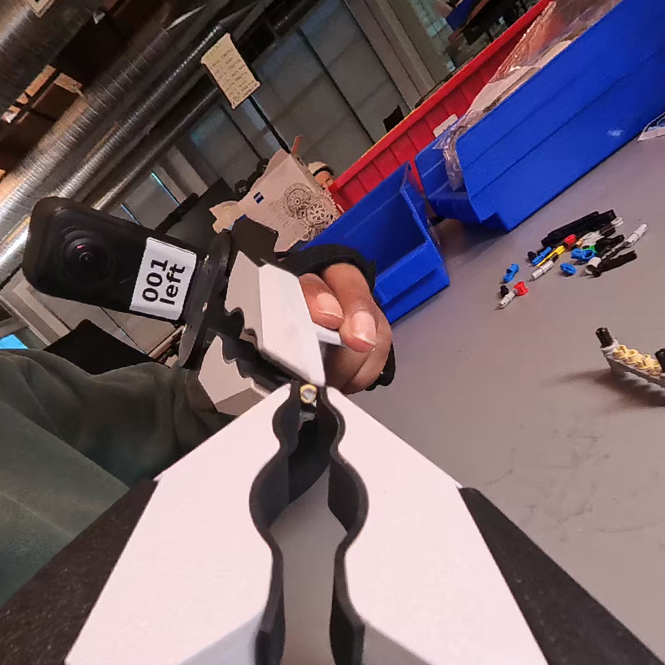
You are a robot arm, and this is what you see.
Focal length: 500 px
Give the depth of the spot at (x=232, y=67) relative to the camera.
approximately 3460mm

I'd like the distance from the camera to the spot at (x=82, y=640).
approximately 58mm

Estimate the camera's range to the spot at (x=414, y=613).
approximately 64mm

Range to the spot at (x=519, y=320)?
approximately 353mm

depth from camera for the spot at (x=586, y=654)
approximately 59mm

If I'm looking through this camera, how far away is the spot at (x=568, y=110)?
approximately 503mm

Distance between the spot at (x=232, y=67) and the spot at (x=586, y=654) please
approximately 3812mm

